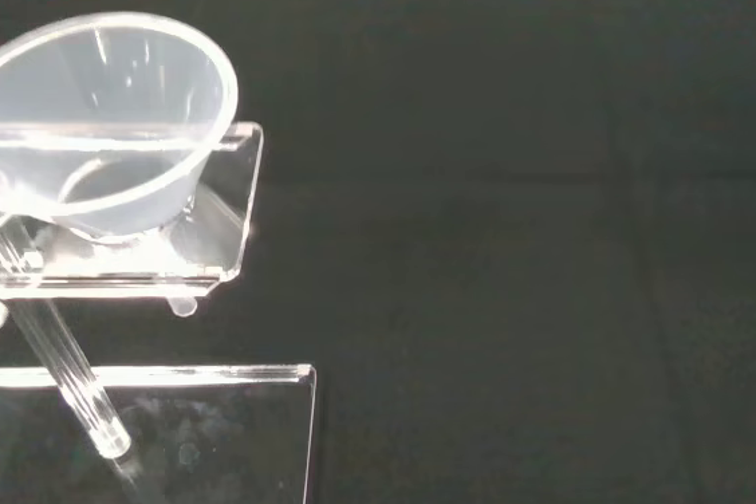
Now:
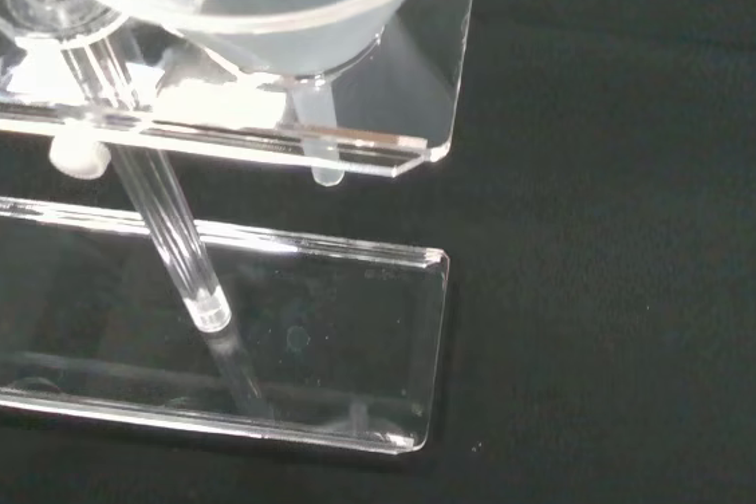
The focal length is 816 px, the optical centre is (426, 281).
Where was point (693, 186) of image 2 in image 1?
[513, 291]
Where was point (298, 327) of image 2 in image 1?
[189, 445]
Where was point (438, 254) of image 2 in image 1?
[307, 368]
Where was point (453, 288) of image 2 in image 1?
[322, 396]
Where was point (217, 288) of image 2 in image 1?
[114, 418]
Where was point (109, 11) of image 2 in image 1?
[2, 207]
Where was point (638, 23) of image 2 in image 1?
[461, 169]
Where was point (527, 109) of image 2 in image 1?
[375, 245]
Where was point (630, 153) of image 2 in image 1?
[461, 270]
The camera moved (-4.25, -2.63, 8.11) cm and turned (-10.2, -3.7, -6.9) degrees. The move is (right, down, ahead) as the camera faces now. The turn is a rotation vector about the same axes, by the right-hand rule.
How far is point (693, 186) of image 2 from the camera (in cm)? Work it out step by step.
In image 1: (513, 291)
Lens distortion: small
Without the rotation = (513, 291) rotated by (10.2, 3.7, 6.9) degrees = (575, 158)
Disparity in x = 575 - 693 = -118 px
Pixels from centre = 575 - 426 = 149 px
Depth = (focal length * move right - pixels from centre * move ahead) / disparity = (816 * (-4.25) - 149 * 8.11) / (-118) = (-3468 - 1208.39) / (-118) = -4676.39 / (-118) = 39.6 cm
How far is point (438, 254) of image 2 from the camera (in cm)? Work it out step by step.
In image 1: (307, 368)
Lens distortion: small
Without the rotation = (307, 368) rotated by (10.2, 3.7, 6.9) degrees = (360, 211)
Disparity in x = 360 - 438 = -78 px
Pixels from centre = 360 - 426 = -66 px
Depth = (focal length * move right - pixels from centre * move ahead) / disparity = (816 * (-4.25) - (-66) * 8.11) / (-78) = (-3468 - (-535.26)) / (-78) = -2932.74 / (-78) = 37.6 cm
